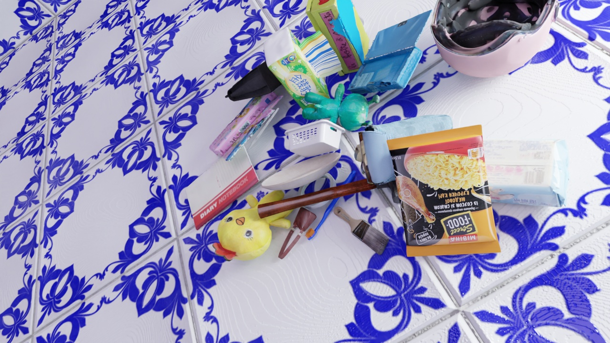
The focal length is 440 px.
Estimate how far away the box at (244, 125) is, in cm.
115.7
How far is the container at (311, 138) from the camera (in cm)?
100.9
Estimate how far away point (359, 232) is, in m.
0.878
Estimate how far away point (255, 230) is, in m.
0.921
